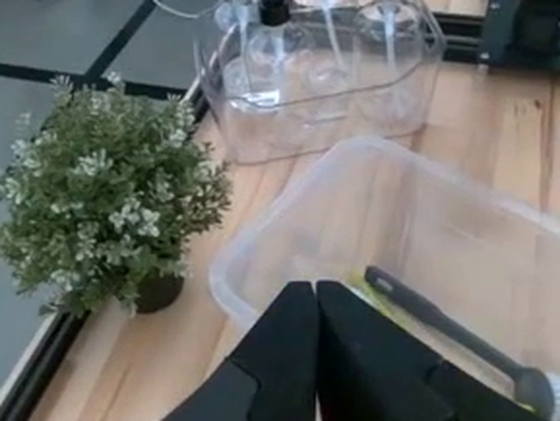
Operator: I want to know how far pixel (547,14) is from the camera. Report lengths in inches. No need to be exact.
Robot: About 28 in.
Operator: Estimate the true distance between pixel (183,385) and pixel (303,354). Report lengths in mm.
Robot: About 491 mm apart.
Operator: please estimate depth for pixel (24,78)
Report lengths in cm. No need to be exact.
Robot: It's about 233 cm away.
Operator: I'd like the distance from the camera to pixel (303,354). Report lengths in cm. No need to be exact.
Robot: I'd estimate 8 cm.
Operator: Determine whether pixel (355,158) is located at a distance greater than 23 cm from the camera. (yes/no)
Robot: yes
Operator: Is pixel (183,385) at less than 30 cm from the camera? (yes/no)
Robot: no
